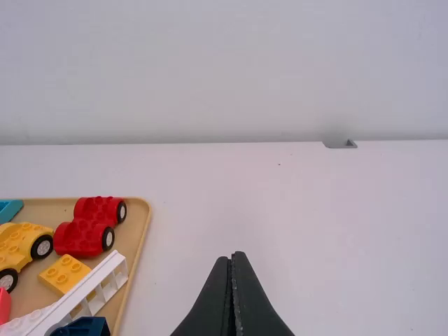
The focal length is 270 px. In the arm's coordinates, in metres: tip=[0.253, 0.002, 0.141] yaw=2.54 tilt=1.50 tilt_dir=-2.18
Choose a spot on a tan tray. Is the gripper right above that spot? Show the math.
Tan tray: at (138, 218)
Where the gripper would land: below the image
Offset right in the image: about -0.123 m
Offset up in the image: about 0.222 m
Image right, in the arm's axes = (cos(yaw), sin(yaw)) = (cos(2.54), sin(2.54)) = (-0.824, 0.566)
Image up, in the arm's axes = (-sin(yaw), cos(yaw)) = (-0.566, -0.824)
Move = offset right * image right + offset up * image up = -0.123 * (-0.824, 0.566) + 0.222 * (-0.566, -0.824) = (-0.024, -0.253) m
New position = tip + move = (0.253, 0.002) + (-0.024, -0.253) = (0.229, -0.251) m
Distance to move = sqrt((-0.024)^2 + (-0.253)^2) = 0.254 m
Lined up (within 0.02 m)? 0.254 >= 0.02, so no
